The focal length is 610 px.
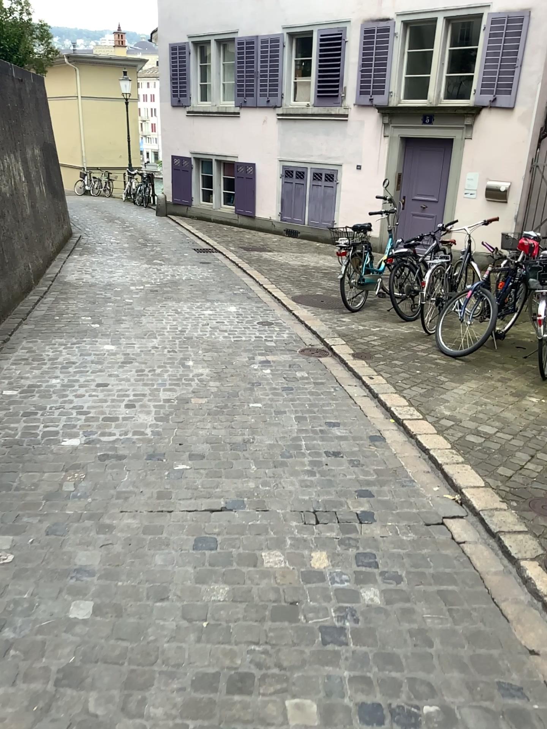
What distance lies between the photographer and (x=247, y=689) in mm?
1825

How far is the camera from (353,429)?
3.81m

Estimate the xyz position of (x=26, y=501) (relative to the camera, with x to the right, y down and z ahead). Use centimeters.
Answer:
(-113, 66, 277)

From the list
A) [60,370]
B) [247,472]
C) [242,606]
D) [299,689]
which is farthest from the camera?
[60,370]

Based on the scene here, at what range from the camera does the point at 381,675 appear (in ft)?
6.30

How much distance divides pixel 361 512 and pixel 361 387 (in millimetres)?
1754

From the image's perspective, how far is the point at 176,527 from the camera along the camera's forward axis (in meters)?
2.65

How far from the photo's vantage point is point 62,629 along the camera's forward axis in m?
2.01

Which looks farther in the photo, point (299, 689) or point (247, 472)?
point (247, 472)

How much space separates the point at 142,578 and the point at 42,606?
36 centimetres

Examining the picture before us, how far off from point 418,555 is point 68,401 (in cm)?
244

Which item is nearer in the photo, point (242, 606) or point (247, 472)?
point (242, 606)

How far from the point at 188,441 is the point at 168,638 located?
1556mm

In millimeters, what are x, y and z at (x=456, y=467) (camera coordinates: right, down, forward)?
(994, 599, 3281)

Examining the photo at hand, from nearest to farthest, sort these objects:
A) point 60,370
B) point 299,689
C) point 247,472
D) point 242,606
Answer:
1. point 299,689
2. point 242,606
3. point 247,472
4. point 60,370

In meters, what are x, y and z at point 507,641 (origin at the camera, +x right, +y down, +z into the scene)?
(0.82, 0.99, 2.11)

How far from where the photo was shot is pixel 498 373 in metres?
4.89

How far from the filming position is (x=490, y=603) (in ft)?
7.49

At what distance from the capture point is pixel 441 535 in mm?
2713

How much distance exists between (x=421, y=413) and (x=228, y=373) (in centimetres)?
151

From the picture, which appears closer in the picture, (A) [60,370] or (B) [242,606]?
(B) [242,606]

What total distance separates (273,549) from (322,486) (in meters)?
0.63

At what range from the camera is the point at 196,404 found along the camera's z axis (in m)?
4.04
